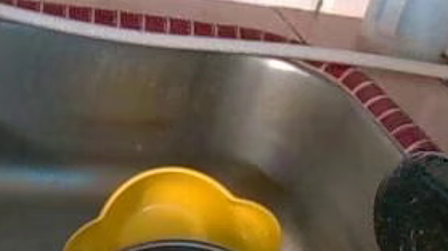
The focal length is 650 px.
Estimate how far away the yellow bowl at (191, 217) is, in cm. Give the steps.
Real size ≈ 12.8 cm
Endpoints: (81, 226), (271, 212)
Size in pixels = √((271 - 81)² + (226 - 212)²) = 191 px
Depth = focal length × real size / size in pixels = 650 × 12.8 / 191 = 43.6 cm
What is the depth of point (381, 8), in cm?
48.2
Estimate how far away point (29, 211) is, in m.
0.497
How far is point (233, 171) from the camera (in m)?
0.522
